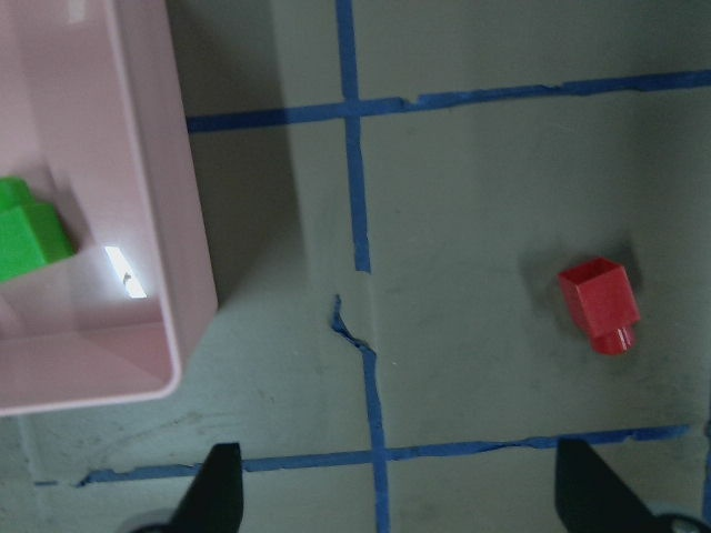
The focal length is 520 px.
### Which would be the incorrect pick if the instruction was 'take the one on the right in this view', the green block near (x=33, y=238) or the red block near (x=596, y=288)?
the green block

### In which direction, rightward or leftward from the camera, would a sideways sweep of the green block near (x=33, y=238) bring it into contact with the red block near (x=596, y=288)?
rightward

